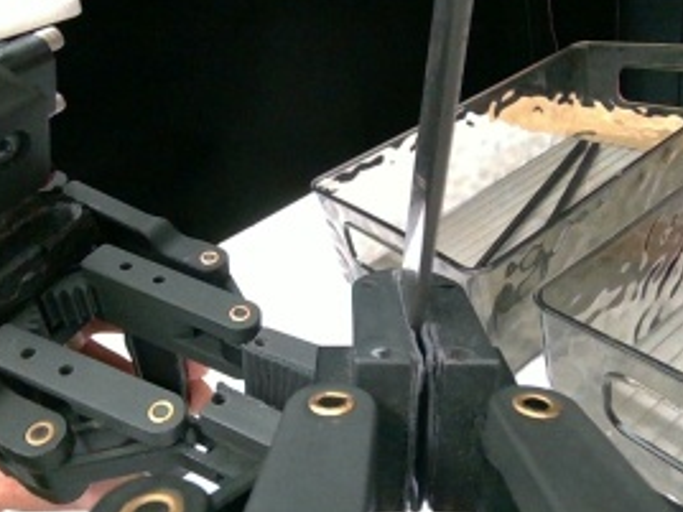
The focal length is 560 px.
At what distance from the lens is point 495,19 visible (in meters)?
1.31

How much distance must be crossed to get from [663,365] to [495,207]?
0.25 m

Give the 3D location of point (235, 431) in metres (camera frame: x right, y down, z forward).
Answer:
(-0.021, 0.035, 0.110)

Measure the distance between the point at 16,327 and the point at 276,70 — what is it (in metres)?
0.80

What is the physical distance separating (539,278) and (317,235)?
23.3 centimetres

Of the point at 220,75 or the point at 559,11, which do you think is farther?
the point at 559,11

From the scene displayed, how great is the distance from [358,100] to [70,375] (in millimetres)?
934

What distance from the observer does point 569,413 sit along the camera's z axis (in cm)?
6.7

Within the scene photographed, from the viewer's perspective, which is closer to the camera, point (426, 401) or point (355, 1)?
point (426, 401)

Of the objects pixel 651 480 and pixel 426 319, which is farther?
pixel 651 480

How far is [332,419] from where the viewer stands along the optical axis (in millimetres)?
66

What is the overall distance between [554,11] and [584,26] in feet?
0.27

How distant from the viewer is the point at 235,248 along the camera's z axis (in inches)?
18.95

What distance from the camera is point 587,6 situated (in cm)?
128.7

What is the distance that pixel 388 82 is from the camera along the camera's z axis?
1047mm

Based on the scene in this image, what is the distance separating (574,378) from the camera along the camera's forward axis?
214 mm

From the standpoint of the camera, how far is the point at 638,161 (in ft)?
0.89

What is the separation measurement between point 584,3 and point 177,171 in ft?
3.44

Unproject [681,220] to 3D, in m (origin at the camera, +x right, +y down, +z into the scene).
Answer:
(0.158, -0.016, 0.254)

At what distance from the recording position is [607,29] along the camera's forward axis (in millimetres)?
1288

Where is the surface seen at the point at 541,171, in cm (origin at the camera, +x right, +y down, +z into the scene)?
(15.7, -6.6, 43.5)

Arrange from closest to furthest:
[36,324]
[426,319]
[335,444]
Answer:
1. [335,444]
2. [426,319]
3. [36,324]

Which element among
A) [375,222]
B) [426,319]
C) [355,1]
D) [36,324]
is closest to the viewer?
[426,319]
